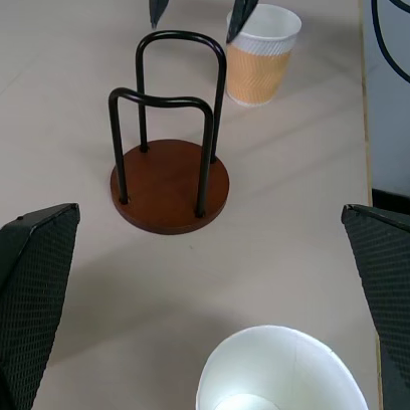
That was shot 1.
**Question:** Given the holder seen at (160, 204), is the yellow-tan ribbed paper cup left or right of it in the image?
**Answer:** right

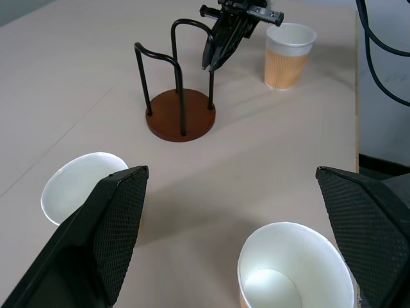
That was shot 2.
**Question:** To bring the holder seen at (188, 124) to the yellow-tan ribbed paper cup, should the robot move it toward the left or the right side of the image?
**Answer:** right

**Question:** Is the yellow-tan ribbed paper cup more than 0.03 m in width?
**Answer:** yes

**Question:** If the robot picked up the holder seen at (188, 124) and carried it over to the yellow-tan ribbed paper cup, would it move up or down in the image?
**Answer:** up

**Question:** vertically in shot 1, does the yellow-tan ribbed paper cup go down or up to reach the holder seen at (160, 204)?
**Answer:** down

